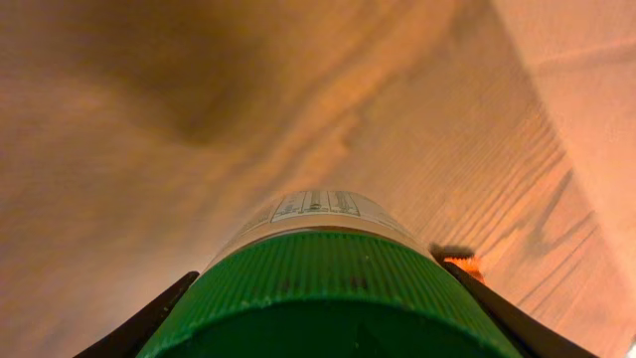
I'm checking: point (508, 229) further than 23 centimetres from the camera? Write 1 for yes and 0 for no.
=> 1
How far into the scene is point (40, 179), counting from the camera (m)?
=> 0.165 metres
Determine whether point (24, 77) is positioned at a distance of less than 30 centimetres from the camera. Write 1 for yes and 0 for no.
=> 1
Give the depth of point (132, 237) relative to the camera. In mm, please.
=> 183 millimetres
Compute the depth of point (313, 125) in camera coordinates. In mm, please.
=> 217 millimetres
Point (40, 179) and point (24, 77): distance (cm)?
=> 5.1 centimetres
